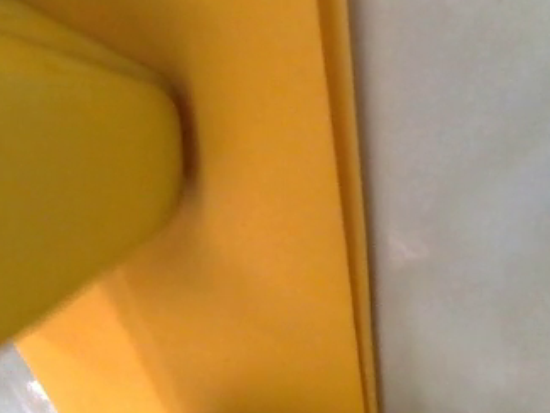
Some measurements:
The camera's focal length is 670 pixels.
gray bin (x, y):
can't see any gray bin
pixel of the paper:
column 244, row 53
